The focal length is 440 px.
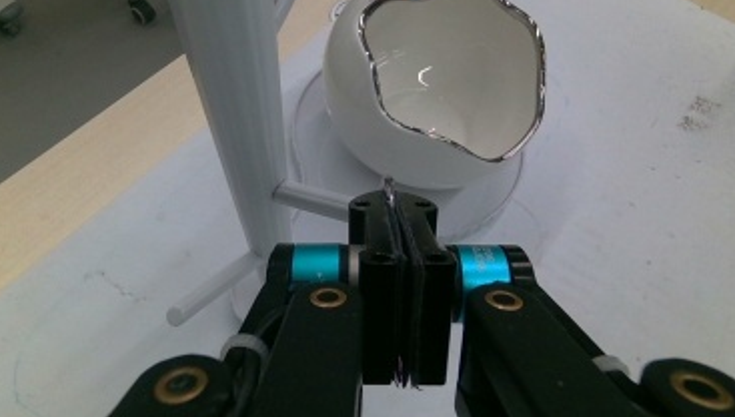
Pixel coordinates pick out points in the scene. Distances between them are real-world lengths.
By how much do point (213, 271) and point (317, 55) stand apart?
0.194 metres

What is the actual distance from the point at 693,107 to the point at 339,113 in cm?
32.7

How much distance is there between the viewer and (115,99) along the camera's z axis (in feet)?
3.473

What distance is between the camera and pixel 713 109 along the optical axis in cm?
38.2

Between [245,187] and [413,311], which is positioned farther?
[245,187]

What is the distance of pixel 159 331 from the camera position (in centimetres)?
24.1

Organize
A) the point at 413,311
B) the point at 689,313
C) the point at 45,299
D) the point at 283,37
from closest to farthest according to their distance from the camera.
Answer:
the point at 413,311, the point at 45,299, the point at 689,313, the point at 283,37

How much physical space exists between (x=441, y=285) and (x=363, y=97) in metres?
0.155

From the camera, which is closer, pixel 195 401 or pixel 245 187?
pixel 195 401

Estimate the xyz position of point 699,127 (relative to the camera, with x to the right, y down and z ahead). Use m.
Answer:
(0.274, -0.067, 0.371)

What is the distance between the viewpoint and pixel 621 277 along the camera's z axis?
29.7 centimetres

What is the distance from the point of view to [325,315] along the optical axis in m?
0.068

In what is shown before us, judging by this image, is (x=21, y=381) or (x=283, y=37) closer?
(x=21, y=381)

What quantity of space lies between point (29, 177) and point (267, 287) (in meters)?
0.305

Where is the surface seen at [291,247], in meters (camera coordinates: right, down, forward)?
(-0.016, 0.008, 0.092)

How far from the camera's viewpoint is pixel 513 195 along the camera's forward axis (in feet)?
1.033

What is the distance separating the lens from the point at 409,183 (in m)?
0.258

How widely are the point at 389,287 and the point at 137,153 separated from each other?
29.4cm

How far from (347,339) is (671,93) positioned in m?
0.434

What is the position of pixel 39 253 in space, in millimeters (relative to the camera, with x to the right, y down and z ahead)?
(-213, 29, 270)

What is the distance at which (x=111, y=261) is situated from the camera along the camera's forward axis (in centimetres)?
25.5

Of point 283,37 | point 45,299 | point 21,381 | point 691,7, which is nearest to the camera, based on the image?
point 21,381

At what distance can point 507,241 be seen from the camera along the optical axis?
0.977 feet
